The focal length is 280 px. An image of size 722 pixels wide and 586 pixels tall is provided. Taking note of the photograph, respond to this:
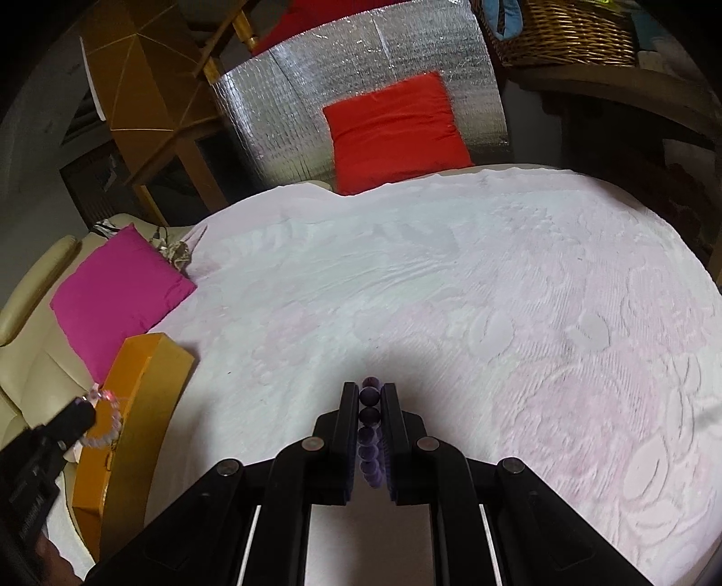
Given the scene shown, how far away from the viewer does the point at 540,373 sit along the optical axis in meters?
0.185

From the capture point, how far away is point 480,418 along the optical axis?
0.587ft

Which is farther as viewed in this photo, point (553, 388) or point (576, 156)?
point (576, 156)

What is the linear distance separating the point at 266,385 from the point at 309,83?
0.997m

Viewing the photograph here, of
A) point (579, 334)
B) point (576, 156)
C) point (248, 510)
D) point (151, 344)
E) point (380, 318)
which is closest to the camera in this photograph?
point (248, 510)

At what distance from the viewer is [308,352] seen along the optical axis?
285mm

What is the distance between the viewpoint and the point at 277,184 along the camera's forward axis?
3.351 feet

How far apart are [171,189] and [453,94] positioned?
3.665 feet

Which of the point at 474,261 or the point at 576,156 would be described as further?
the point at 576,156

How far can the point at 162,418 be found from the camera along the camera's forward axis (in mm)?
272

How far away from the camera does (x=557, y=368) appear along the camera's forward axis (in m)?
0.181

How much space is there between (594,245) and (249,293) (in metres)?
0.515

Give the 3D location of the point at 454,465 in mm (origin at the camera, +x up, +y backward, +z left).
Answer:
(-41, -67, -25)

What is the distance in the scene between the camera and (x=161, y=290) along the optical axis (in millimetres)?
549

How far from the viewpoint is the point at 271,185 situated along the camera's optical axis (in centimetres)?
102.3

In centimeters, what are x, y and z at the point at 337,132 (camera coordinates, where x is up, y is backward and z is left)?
(60.7, -76.0, 9.1)

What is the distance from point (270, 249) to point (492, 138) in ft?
2.720
